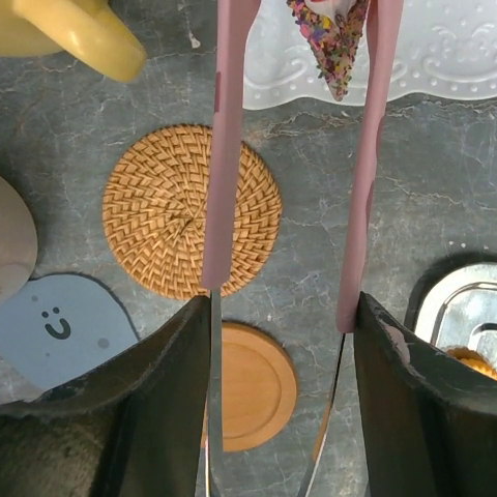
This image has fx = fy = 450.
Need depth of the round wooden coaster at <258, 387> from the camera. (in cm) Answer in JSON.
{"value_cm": 27.7}
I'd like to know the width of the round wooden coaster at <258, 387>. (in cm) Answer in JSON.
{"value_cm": 4.5}
